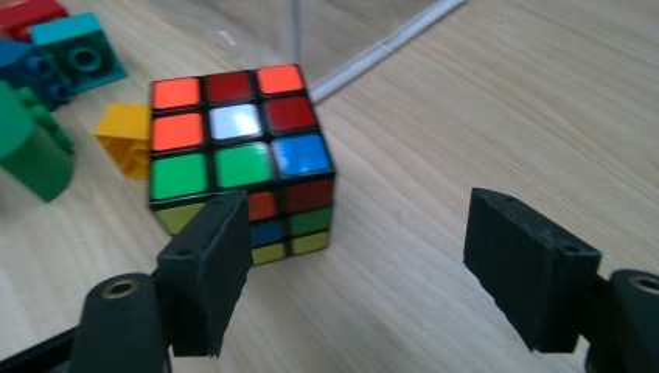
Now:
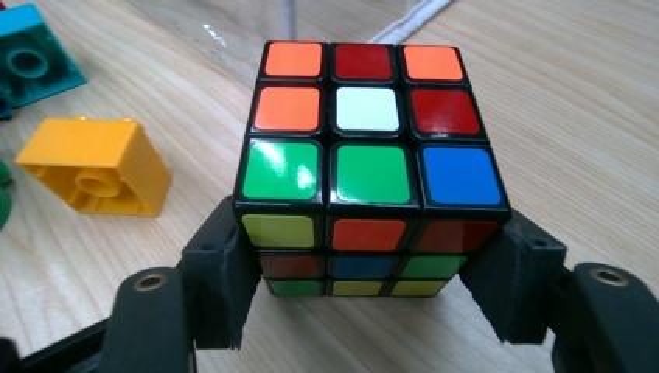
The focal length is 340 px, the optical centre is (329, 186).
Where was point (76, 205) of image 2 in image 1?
[126, 171]
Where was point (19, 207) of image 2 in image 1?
[80, 171]
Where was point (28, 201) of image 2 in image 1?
[87, 167]
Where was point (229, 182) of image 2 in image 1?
hidden
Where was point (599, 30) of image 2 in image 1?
[551, 55]
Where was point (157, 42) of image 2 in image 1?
[185, 46]
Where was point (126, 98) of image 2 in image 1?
hidden
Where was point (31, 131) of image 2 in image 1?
[85, 112]
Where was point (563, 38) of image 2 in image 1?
[521, 60]
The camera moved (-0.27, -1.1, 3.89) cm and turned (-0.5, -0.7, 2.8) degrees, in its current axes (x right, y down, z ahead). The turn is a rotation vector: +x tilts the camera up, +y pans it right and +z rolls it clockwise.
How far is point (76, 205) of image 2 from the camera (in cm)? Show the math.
Match in image 1: (126, 171)
Lens distortion: small
With the camera's turn undone = (126, 171) rotated by (0.5, 0.7, -2.8) degrees = (131, 178)
Parallax in x = 131 - 76 = 55 px
Pixels from centre = 131 - 329 = -198 px
Depth = (focal length * move right - pixels from centre * move ahead) / parallax = (340 * (-0.27) - (-198) * 3.89) / 55 = (-91.8 - (-770.22)) / 55 = 678.42 / 55 = 12.3 cm
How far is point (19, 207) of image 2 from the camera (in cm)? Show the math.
Match in image 1: (80, 171)
Lens distortion: small
With the camera's turn undone = (80, 171) rotated by (0.5, 0.7, -2.8) degrees = (86, 180)
Parallax in x = 86 - 19 = 67 px
Pixels from centre = 86 - 329 = -243 px
Depth = (focal length * move right - pixels from centre * move ahead) / parallax = (340 * (-0.27) - (-243) * 3.89) / 67 = (-91.8 - (-945.27)) / 67 = 853.47 / 67 = 12.7 cm
